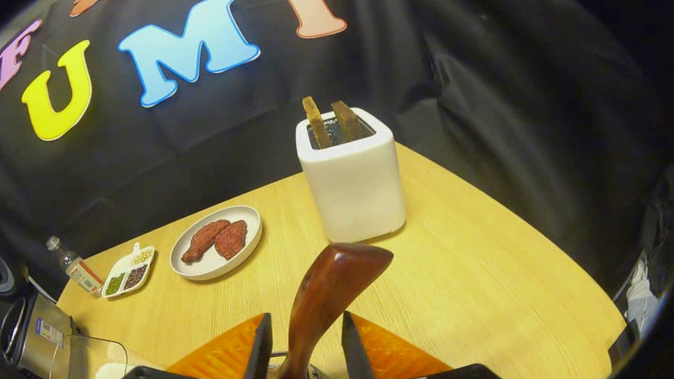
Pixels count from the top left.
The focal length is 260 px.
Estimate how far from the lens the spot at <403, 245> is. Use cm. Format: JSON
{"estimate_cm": 32.6}
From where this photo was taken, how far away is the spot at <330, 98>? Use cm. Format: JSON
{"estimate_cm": 75.0}
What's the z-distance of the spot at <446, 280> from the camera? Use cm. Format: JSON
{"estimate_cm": 25.5}
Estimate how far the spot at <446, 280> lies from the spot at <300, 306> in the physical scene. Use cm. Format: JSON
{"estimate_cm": 21.2}
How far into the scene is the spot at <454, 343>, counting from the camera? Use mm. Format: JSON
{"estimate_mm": 181}
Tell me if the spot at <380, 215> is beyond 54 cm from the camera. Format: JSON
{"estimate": false}
